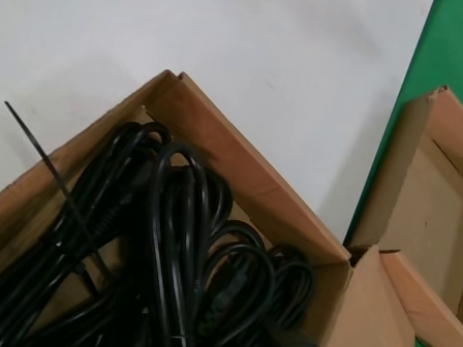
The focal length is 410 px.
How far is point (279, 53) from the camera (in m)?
0.389
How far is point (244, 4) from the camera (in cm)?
38.1
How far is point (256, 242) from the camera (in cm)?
29.3
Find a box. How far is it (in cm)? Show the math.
Position in the image: (437, 208)
Endpoints: (430, 94), (430, 346)
Apparent size = 346 - 94 = 252 px
Physical size ~ 26.5 cm
Distance = focal length * physical size / apparent size = 410 * 26.5 / 252 = 43.1 cm
